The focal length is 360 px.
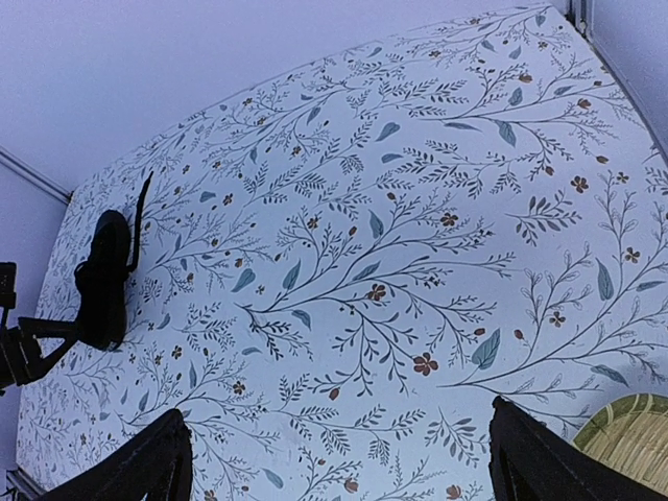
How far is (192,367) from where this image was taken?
355 mm

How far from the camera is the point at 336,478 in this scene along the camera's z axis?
248 mm

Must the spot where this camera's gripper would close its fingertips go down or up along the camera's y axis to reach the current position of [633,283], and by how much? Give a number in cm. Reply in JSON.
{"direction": "up", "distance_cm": 2.5}

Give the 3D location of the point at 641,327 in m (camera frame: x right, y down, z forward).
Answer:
(0.232, 0.060, 0.196)

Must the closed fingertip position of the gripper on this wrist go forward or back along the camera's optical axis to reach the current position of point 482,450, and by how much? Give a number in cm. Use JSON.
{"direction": "forward", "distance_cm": 12.2}

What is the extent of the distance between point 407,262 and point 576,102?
251 millimetres

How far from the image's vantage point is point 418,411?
24.8 cm

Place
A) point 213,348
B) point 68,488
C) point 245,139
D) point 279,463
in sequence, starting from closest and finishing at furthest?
point 68,488
point 279,463
point 213,348
point 245,139

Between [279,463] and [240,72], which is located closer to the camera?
[279,463]

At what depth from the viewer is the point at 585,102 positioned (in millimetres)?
288

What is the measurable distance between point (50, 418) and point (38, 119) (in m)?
0.611

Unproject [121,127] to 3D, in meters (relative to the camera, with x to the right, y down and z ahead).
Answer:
(-0.440, -0.248, 0.613)

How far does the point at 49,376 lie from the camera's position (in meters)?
0.491

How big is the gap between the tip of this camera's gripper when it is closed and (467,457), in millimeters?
185

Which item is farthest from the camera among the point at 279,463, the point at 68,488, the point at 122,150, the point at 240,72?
the point at 122,150

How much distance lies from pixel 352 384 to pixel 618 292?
0.229m

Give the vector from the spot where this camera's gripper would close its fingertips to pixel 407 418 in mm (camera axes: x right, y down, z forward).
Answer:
(54, 78, 156)

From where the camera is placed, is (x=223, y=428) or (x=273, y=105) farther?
(x=273, y=105)

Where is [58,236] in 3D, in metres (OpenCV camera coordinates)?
(-0.688, -0.030, 0.701)

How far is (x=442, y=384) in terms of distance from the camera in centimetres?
24.9

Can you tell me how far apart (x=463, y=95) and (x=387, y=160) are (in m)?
0.119

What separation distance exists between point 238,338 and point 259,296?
0.158ft

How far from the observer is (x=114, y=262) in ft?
1.531

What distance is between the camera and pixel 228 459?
292 millimetres

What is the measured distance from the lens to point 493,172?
304mm

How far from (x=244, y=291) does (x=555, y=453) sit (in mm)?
339

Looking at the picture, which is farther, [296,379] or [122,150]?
[122,150]
